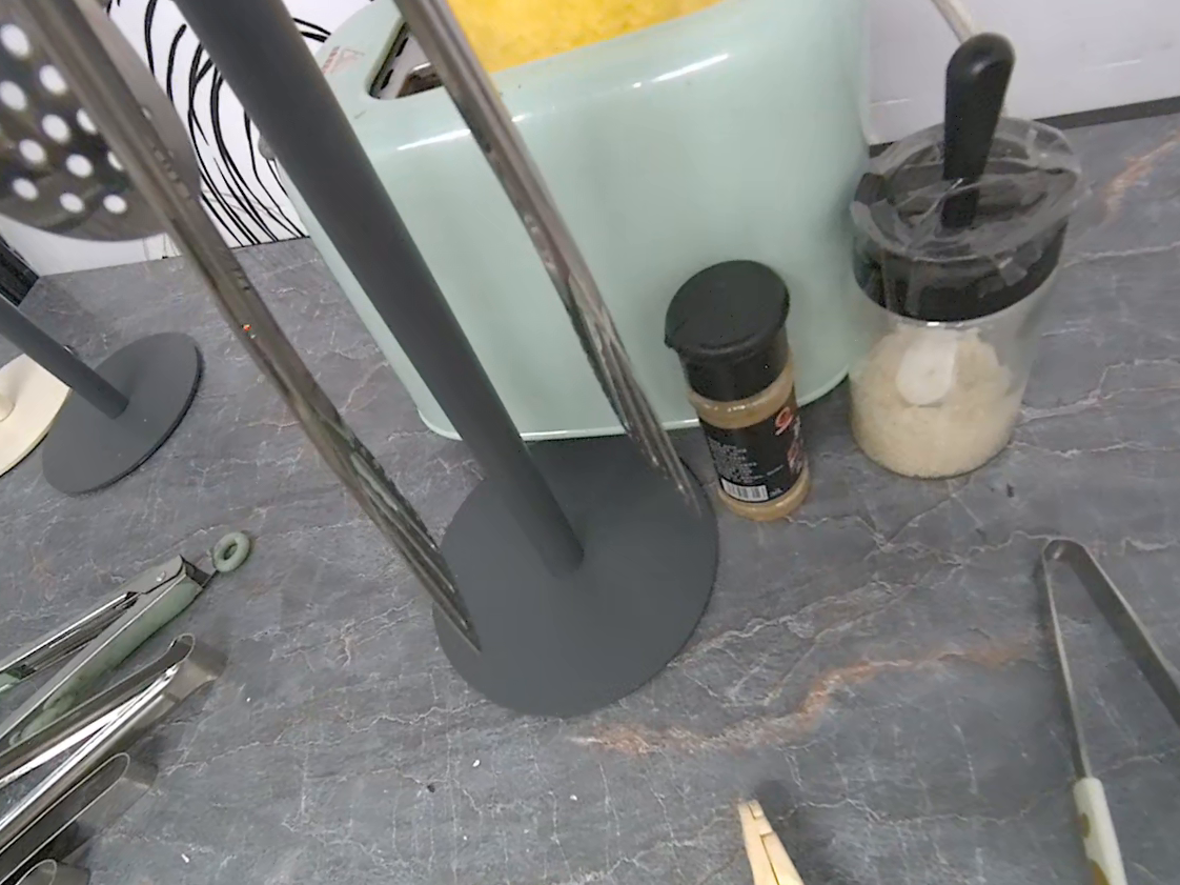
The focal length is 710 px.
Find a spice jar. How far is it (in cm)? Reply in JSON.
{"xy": [731, 308], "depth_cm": 23.4}
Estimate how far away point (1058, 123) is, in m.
0.38
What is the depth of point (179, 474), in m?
0.48
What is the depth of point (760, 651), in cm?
28.5
